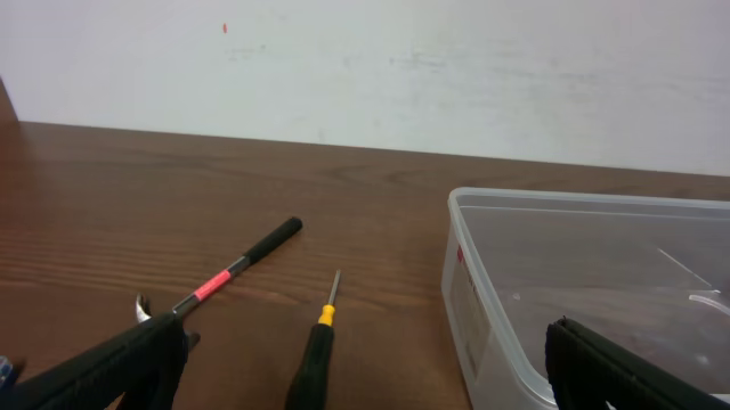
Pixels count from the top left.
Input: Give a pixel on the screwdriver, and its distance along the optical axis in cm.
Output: (314,353), 27 cm
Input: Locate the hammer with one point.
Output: (222,277)
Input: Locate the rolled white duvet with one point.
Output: I can't find the rolled white duvet in this picture.
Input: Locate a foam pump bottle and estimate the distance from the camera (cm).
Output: I can't see the foam pump bottle here.
